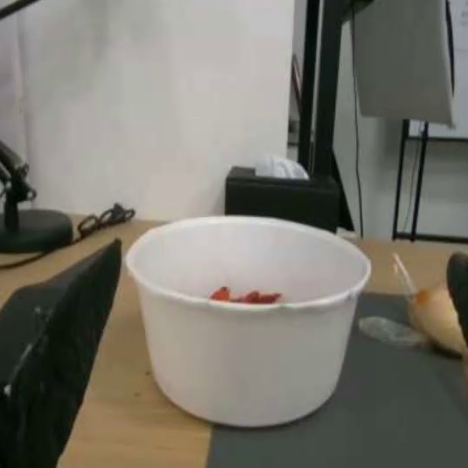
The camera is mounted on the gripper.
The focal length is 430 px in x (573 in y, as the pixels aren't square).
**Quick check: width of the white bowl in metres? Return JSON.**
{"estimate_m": 0.176}

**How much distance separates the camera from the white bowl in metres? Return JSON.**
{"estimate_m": 0.333}

